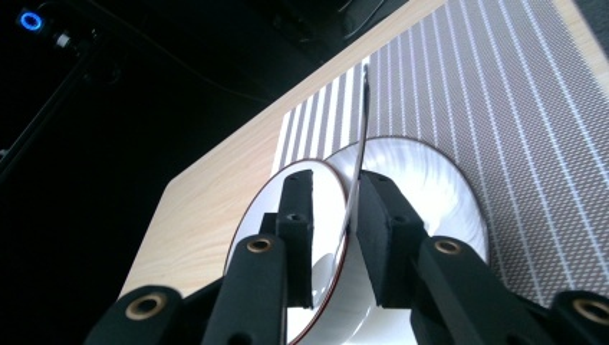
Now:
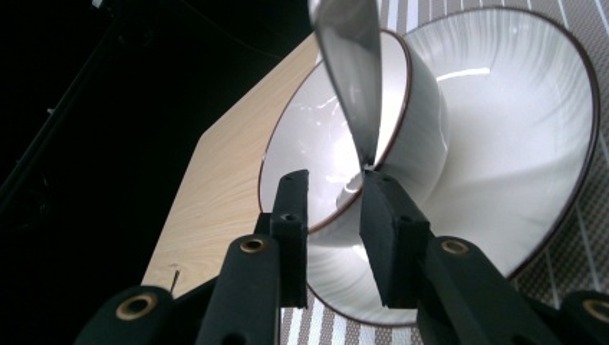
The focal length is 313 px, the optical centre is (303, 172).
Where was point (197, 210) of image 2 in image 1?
[162, 268]
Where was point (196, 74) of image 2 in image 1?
[164, 112]
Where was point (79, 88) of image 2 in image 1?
[38, 128]
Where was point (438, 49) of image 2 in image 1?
[382, 159]
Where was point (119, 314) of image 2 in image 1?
on the gripper
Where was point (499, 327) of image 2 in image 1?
on the gripper
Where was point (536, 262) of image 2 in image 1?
out of view
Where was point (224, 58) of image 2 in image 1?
[194, 96]
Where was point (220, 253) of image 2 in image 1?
hidden
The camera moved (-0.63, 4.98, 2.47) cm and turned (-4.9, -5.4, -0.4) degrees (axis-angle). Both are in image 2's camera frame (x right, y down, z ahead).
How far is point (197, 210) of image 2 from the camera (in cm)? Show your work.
Match in image 1: (162, 268)
Lens distortion: small
Without the rotation = (162, 268) rotated by (4.9, 5.4, 0.4) degrees = (198, 236)
Shift in y = 236 - 210 = 26 px
Pixels from centre = 236 - 172 = 64 px
Depth = (focal length * move down - pixels from centre * move ahead) / shift = (313 * 4.98 - 64 * 2.47) / 26 = (1558.74 - 158.08) / 26 = 1400.66 / 26 = 53.9 cm
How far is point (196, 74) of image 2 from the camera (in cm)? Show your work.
Match in image 1: (164, 112)
Lens distortion: small
Without the rotation = (164, 112) rotated by (4.9, 5.4, 0.4) degrees = (196, 86)
Shift in y = 86 - 74 = 12 px
Pixels from centre = 86 - 172 = -86 px
Depth = (focal length * move down - pixels from centre * move ahead) / shift = (313 * 4.98 - (-86) * 2.47) / 12 = (1558.74 - (-212.42)) / 12 = 1771.16 / 12 = 147.6 cm
